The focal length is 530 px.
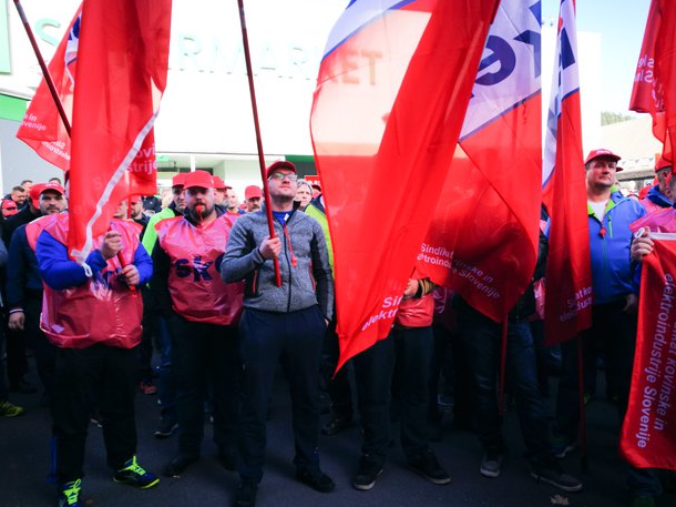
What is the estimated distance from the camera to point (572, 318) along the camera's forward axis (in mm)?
3359

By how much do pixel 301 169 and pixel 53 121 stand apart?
1784 cm

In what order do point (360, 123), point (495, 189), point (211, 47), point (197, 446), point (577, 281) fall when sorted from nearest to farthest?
point (360, 123) < point (495, 189) < point (577, 281) < point (197, 446) < point (211, 47)

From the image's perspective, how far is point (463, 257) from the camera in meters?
3.35

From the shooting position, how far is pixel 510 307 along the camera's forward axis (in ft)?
10.9

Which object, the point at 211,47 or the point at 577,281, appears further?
the point at 211,47

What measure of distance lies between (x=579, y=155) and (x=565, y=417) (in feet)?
6.46

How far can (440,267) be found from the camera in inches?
131

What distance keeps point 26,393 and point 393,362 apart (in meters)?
4.15

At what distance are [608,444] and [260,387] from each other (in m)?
2.89

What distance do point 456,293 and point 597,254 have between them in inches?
42.0

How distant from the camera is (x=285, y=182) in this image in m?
3.52

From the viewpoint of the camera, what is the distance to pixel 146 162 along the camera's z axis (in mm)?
2805

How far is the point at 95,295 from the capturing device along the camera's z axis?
3169 millimetres

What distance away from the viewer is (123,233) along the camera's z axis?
3404mm

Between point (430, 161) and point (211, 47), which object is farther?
point (211, 47)

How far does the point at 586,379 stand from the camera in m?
4.67

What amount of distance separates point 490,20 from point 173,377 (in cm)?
369

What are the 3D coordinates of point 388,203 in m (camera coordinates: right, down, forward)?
(0.22, -0.21, 2.25)

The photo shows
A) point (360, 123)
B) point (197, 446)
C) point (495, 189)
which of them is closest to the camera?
point (360, 123)

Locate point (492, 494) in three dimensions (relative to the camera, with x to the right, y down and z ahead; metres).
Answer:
(1.02, 1.58, 3.45)

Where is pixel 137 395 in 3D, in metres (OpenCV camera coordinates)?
(-2.06, 1.46, 5.48)

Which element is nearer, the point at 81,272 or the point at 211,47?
the point at 81,272
